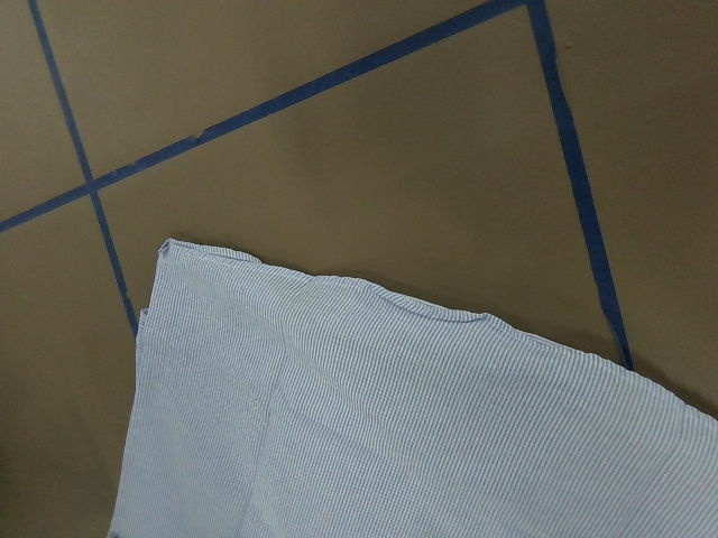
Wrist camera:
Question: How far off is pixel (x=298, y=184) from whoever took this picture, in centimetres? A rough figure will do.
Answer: Roughly 38 centimetres

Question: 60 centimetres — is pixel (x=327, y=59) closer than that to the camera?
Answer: Yes

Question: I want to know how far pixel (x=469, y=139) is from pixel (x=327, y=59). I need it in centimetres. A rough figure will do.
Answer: Roughly 12 centimetres

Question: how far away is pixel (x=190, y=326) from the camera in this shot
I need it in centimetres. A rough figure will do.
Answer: Roughly 43 centimetres

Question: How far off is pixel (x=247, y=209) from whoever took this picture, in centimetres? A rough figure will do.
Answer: Roughly 40 centimetres

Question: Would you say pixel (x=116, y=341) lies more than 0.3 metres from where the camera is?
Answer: Yes

